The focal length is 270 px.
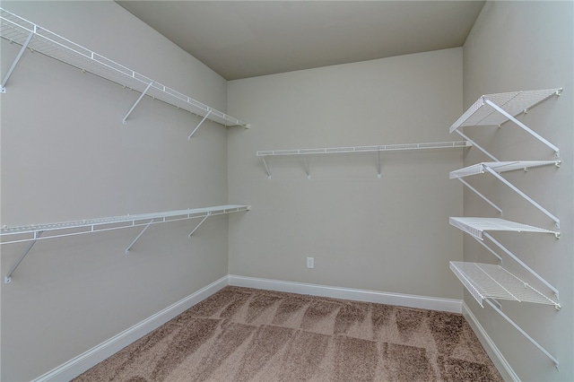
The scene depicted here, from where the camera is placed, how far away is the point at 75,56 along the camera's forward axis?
1.44 m

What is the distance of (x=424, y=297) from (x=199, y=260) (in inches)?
85.0

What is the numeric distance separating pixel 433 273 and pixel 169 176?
8.21 ft

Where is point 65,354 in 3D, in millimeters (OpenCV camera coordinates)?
(-1258, 928, 1521)

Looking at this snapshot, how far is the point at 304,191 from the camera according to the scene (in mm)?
2852

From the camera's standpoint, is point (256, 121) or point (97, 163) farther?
point (256, 121)

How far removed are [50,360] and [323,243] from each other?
2.16 m

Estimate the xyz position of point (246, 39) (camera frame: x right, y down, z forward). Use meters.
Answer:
(-0.34, -1.28, 2.26)

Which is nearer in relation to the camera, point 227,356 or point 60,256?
point 60,256

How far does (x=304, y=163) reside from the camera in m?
2.84

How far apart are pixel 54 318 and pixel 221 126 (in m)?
2.17

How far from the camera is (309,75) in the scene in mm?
2816

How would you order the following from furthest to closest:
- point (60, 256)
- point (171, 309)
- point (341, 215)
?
point (341, 215), point (171, 309), point (60, 256)

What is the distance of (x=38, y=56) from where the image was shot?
1.40 m

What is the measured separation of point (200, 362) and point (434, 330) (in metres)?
1.75

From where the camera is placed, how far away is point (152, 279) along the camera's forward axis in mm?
2107

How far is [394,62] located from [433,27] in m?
0.50

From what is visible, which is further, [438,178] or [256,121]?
[256,121]

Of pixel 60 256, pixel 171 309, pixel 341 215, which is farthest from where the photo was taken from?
pixel 341 215

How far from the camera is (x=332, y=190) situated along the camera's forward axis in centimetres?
275

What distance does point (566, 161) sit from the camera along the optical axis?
40.9 inches

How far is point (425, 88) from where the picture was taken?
2465mm

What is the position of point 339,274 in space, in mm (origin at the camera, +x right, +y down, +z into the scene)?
(536, 856, 2738)
